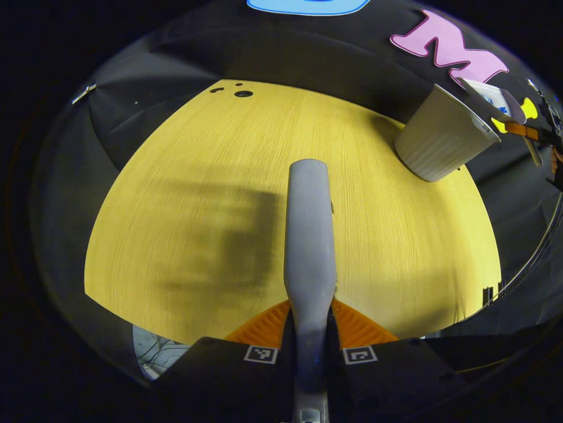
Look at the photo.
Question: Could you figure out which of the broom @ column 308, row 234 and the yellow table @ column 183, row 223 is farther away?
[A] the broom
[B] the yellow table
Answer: B

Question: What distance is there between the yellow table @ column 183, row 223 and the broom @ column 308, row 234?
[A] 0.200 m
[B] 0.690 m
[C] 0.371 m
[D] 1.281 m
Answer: A

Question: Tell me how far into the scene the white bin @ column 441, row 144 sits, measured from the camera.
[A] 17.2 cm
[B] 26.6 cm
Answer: B

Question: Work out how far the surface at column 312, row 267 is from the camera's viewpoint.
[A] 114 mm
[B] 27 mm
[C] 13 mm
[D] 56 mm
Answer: A

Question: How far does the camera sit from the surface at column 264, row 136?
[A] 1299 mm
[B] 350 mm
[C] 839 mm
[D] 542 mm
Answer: B

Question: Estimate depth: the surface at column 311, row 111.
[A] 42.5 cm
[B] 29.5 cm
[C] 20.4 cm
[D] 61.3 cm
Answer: A

